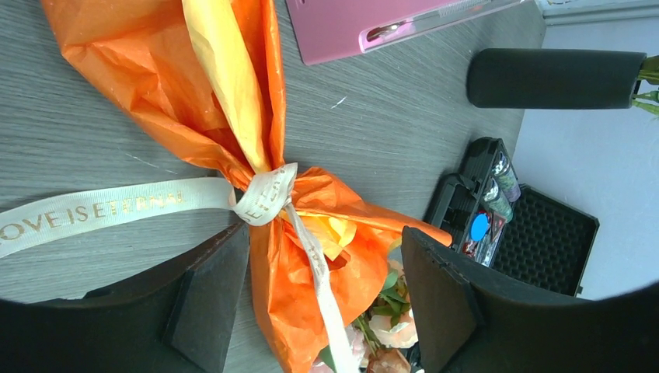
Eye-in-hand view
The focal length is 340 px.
A card covers exactly one half of the image, left or right. Which half must it be if the part of the orange paper at column 122, row 38 is hidden? Answer: left
Judged from the camera's view, is the sentence 'the cream ribbon at column 61, row 217 is not on the gripper's left' true or false? Answer: false
If the cream ribbon at column 61, row 217 were slid right in the camera's view with the gripper held still, would the two get closer? Answer: yes
